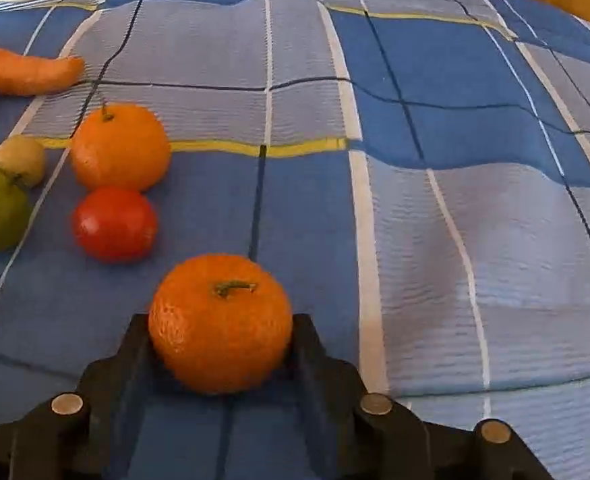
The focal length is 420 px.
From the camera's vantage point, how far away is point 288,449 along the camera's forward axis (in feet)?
0.354

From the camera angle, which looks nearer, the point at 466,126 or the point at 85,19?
the point at 466,126

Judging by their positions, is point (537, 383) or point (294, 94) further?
point (294, 94)

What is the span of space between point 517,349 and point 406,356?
4.5 centimetres

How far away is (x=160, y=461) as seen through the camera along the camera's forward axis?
4.00 inches

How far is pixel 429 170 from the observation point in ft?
0.599

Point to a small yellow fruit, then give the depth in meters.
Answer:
[20,161], 0.143 meters

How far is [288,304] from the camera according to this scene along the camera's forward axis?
0.111 m

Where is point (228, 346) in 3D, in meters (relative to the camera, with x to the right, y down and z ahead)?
(-0.016, 0.026, 0.098)

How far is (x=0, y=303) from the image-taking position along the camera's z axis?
0.399ft

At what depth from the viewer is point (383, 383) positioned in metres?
0.119

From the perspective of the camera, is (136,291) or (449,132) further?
(449,132)

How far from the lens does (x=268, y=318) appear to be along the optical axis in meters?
0.103

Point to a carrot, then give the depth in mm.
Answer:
(18, 72), 180 mm

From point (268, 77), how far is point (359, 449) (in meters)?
0.189

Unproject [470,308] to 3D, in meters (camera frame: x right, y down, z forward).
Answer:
(0.062, 0.024, 0.135)

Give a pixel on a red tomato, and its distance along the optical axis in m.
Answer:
[115, 225], 0.127 m

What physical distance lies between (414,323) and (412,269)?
0.022m

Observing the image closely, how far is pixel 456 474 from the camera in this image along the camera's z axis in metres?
0.072

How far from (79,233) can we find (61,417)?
0.078 meters
